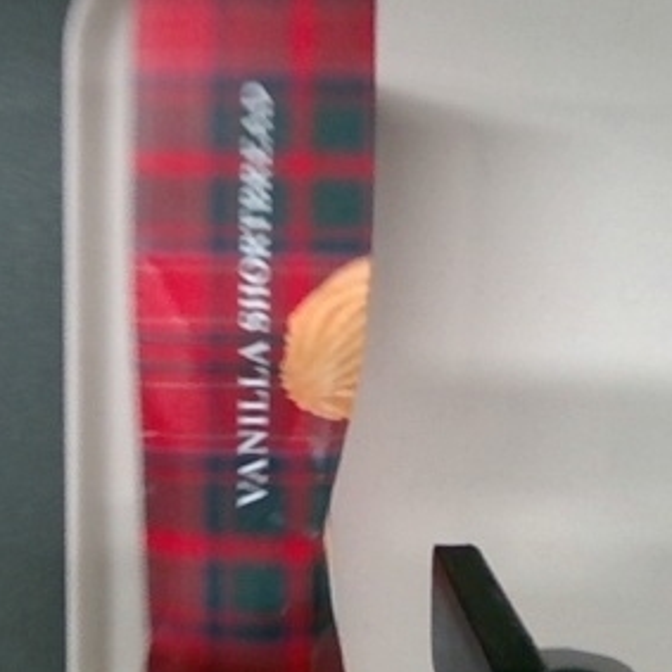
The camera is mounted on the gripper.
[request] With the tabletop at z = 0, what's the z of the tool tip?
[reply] I'd estimate 8.8 centimeters.
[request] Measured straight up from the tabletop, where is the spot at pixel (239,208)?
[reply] It's 10.6 centimeters up.
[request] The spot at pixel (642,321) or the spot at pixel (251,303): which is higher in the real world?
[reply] It's the spot at pixel (251,303).
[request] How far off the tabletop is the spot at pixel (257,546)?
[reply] It's 10.3 centimeters up.
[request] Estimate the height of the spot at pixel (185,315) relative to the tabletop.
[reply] Its height is 10.4 centimeters.
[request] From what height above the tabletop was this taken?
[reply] The camera is at 25.1 centimeters.
